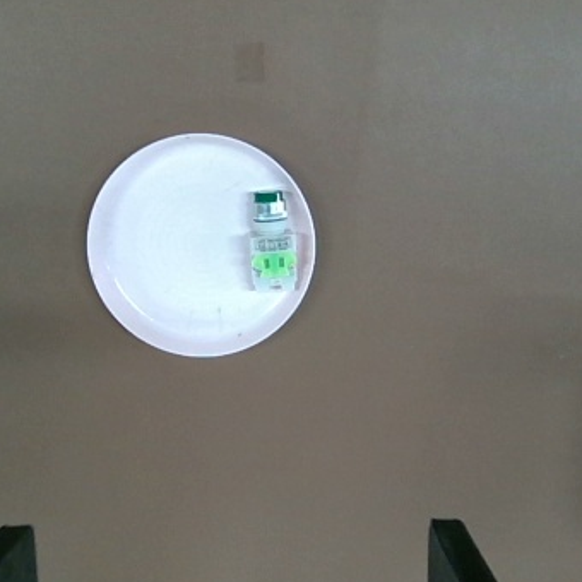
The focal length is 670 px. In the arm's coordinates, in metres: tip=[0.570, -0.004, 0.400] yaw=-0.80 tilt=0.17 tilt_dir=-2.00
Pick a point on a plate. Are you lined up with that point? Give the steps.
Plate: pixel (168, 226)
Going straight down, the gripper lands at: (236, 240)
Gap right in the image ≈ -0.055 m
Gap up in the image ≈ 0.014 m
Image right, in the arm's axes = (cos(yaw), sin(yaw)) = (cos(-0.80), sin(-0.80)) = (0.697, -0.717)
Image up, in the arm's axes = (-sin(yaw), cos(yaw)) = (0.717, 0.697)
Move = gap right * image right + gap up * image up = -0.055 * (0.697, -0.717) + 0.014 * (0.717, 0.697) = (-0.028, 0.049) m
Goal = tip + move = (0.570, -0.004) + (-0.028, 0.049) = (0.542, 0.045) m
Distance to move = sqrt((-0.028)^2 + 0.049^2) = 0.056 m
Lined up (within 0.02 m)? 0.056 >= 0.02, so no
